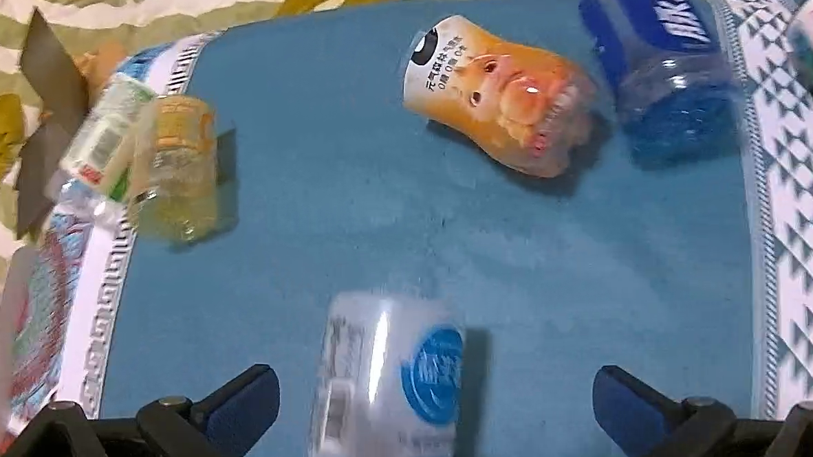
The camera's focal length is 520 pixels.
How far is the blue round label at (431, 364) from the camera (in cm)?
19.8
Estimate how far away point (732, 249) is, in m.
0.216
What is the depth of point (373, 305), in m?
0.192
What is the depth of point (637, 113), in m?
0.207
